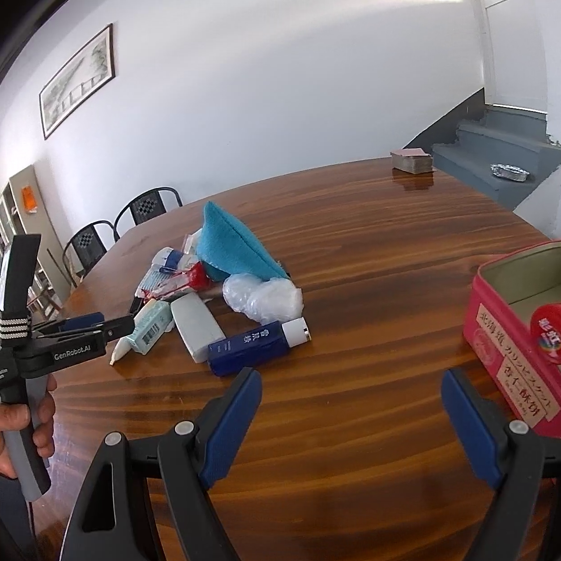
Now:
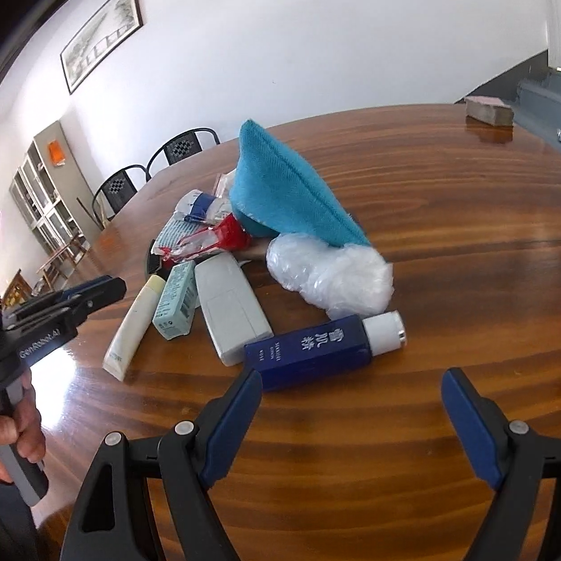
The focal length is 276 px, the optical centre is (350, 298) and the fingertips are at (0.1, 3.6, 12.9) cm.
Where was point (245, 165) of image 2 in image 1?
[207, 229]
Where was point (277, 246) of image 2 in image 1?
[228, 282]
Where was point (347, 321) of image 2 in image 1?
[272, 325]
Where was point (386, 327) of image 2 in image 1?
[296, 327]
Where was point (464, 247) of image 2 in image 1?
[363, 275]
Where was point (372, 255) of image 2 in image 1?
[287, 283]
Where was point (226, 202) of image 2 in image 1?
[193, 256]
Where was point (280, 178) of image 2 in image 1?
[228, 237]
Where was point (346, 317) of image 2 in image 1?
[271, 323]
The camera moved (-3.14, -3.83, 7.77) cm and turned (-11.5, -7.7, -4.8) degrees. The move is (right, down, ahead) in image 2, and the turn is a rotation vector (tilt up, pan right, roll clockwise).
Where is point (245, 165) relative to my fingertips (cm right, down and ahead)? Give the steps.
Same point in image 1: (207, 229)
Lens distortion: too large to triangulate
Estimated depth ~ 12.7 cm
Right of the camera ~ -5.6 cm
Down from the camera ~ -7.1 cm
Offset = (right, down, depth) - fingertips = (-5.6, -7.1, 12.7) - (0.1, 3.6, 12.9) = (-5.7, -10.7, -0.2) cm
Between the fingers? no
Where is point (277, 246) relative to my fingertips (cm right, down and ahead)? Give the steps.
Same point in image 1: (228, 282)
Lens distortion: small
Without the rotation = (228, 282) rotated by (11.5, 7.7, 4.8) degrees = (271, 219)
Shift in y = 219 - 246 = -27 px
Pixels from centre = 219 - 298 = -79 px
Depth = (focal length * move down - pixels from centre * move ahead) / shift = (276 * (-3.83) - (-79) * 7.77) / (-27) = (-1057.08 - (-613.83)) / (-27) = -443.25 / (-27) = 16.4 cm
Right of the camera ~ -4.5 cm
Down from the camera ~ -3.2 cm
Offset = (right, down, depth) - fingertips = (-4.5, -3.2, 16.4) - (0.1, 3.6, 12.9) = (-4.6, -6.8, 3.5) cm
Between the fingers? no
